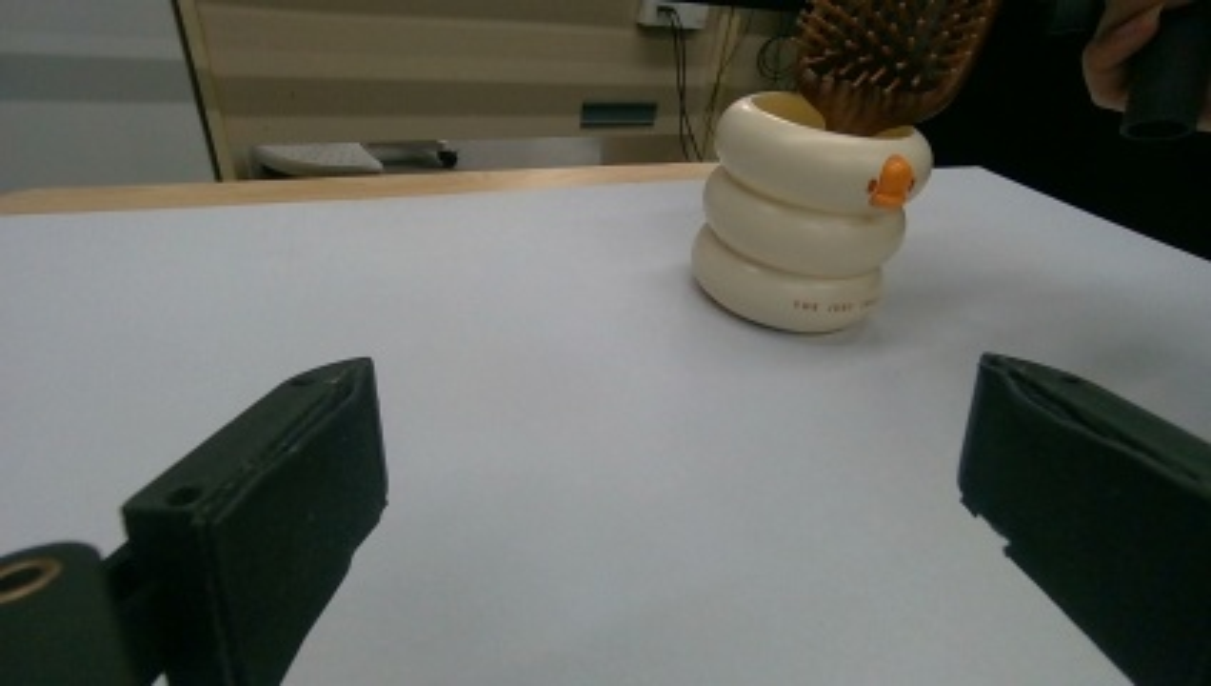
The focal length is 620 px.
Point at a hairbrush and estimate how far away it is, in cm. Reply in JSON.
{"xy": [889, 50], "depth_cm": 28.3}
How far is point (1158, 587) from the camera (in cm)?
6.3
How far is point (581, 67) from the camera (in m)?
1.452
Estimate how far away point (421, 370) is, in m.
0.260
